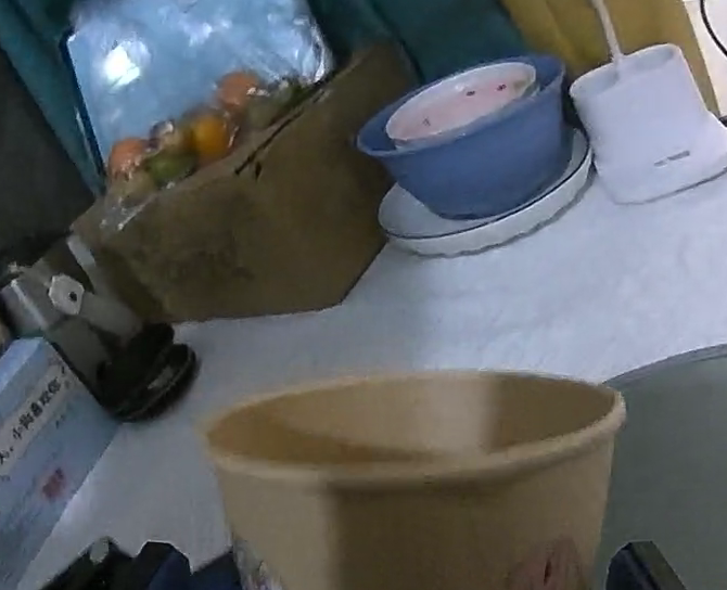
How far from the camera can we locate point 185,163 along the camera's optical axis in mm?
508

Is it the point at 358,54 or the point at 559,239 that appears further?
the point at 358,54

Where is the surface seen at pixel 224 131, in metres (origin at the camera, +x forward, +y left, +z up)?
(0.512, 0.110, 0.130)

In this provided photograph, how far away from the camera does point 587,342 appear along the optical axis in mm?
346

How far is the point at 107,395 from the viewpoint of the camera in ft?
1.683

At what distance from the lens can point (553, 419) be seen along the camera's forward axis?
0.127m

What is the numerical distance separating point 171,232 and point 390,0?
267 millimetres

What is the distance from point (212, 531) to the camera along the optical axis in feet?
1.202

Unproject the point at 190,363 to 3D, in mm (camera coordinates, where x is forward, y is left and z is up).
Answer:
(522, 139, -53)

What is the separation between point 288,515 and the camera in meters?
0.085

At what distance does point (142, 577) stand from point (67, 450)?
1.443 feet

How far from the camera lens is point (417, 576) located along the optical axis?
0.268 ft

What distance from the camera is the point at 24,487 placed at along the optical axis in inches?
17.48

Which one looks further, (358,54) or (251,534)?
(358,54)

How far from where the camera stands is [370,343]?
17.68 inches

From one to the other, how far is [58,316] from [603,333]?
0.408 metres

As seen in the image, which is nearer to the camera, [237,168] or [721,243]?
[721,243]

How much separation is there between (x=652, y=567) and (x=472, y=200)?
0.404 m

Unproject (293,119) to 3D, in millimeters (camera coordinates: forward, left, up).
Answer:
(493, 53, 133)

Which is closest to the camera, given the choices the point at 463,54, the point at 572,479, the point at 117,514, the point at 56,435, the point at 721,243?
the point at 572,479

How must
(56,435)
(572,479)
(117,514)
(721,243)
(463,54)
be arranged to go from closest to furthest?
(572,479), (721,243), (117,514), (56,435), (463,54)

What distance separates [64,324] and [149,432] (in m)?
0.113

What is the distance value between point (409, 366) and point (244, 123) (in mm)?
250
